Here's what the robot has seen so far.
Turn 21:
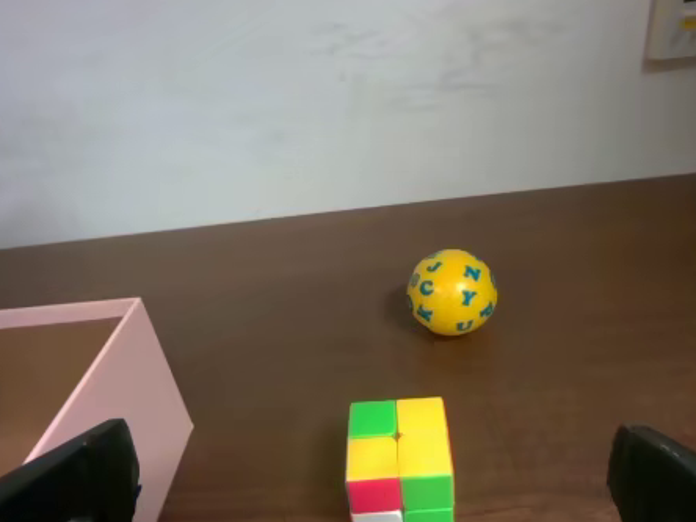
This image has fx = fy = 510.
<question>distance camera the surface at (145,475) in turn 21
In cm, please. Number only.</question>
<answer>27.6</answer>
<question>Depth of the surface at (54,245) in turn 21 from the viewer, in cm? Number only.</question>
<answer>64.5</answer>
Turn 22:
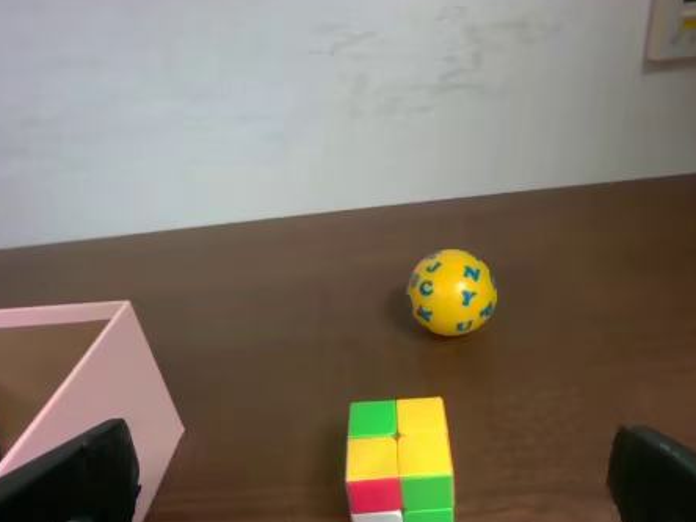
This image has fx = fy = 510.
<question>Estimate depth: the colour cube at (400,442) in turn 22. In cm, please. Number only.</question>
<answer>24.4</answer>
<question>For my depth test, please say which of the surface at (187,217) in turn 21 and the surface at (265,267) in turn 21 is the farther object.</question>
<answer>surface at (187,217) in turn 21</answer>
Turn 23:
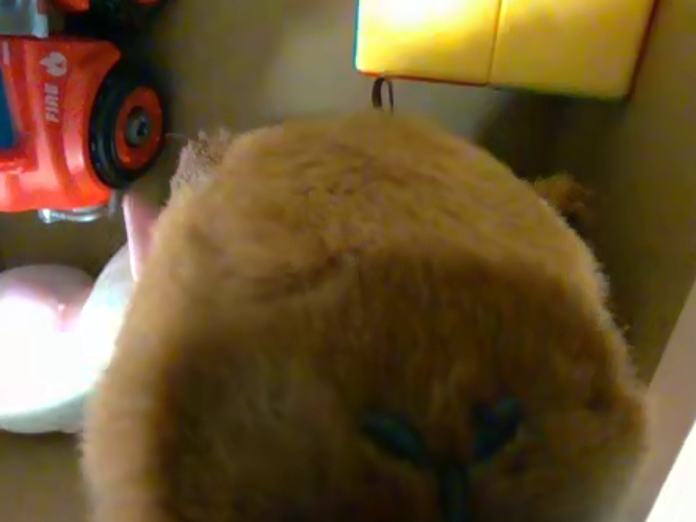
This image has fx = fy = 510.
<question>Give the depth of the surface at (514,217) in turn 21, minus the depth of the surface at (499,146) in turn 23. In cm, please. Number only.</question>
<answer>42.3</answer>
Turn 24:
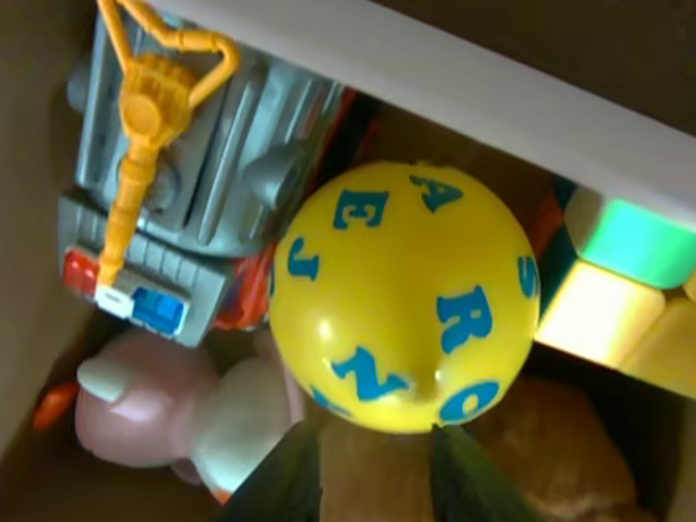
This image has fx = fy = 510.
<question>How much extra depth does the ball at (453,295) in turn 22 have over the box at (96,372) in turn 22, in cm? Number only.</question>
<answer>9.7</answer>
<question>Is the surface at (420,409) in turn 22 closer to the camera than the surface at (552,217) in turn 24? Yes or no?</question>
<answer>no</answer>
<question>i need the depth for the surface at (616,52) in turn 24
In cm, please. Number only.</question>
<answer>13.7</answer>
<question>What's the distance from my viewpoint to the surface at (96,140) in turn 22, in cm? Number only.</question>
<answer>59.2</answer>
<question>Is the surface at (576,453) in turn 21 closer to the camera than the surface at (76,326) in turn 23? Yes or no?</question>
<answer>no</answer>
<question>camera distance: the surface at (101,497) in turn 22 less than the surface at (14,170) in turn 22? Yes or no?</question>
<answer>yes</answer>
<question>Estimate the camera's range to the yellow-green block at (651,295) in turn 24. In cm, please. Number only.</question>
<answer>11.1</answer>
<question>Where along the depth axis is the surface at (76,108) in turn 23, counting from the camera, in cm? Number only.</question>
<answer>11.7</answer>
